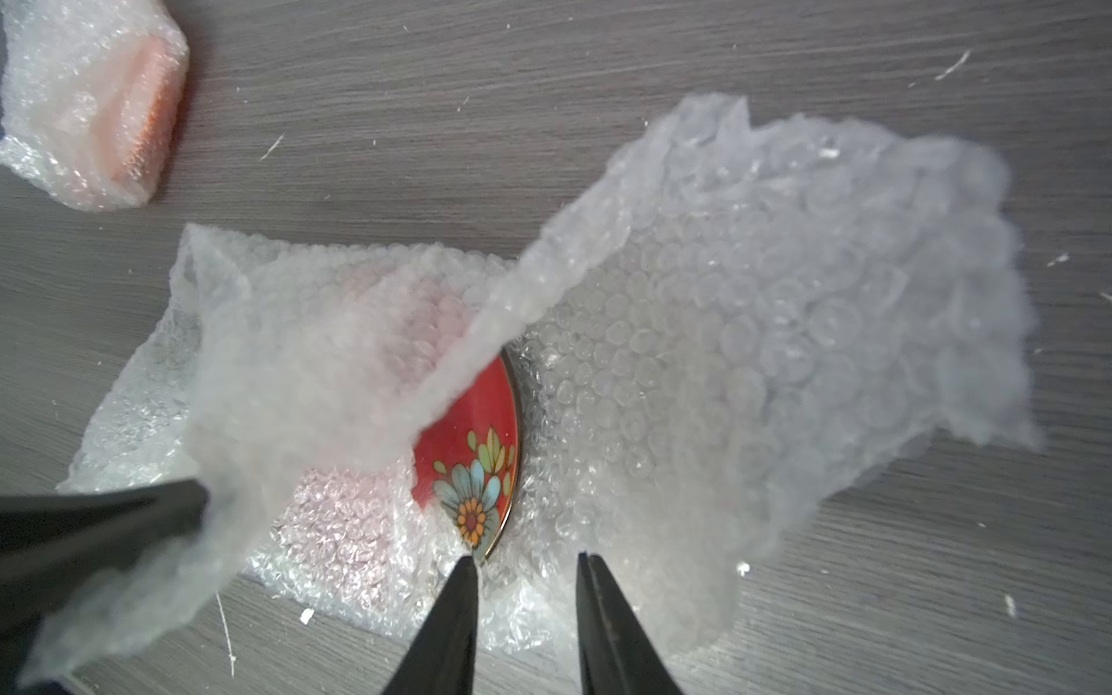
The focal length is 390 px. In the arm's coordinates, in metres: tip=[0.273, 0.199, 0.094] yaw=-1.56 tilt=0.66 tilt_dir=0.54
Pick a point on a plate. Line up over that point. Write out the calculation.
Plate: at (475, 439)
Where the gripper would land: (600, 505)
Gap right in the image ≈ -0.045 m
Gap up in the image ≈ 0.022 m
Image right, in the arm's axes = (cos(yaw), sin(yaw)) = (cos(-1.56), sin(-1.56)) = (0.011, -1.000)
Image up, in the arm's axes = (-sin(yaw), cos(yaw)) = (1.000, 0.011)
Move = gap right × image right + gap up × image up = -0.045 × (0.011, -1.000) + 0.022 × (1.000, 0.011) = (0.022, 0.045) m
Target = tip + move = (0.273, 0.199) + (0.022, 0.045) = (0.295, 0.244) m
Length of the move = √(0.022² + 0.045²) = 0.050 m
Already lined up (within 0.02 m)? 0.050 ≥ 0.02, so no
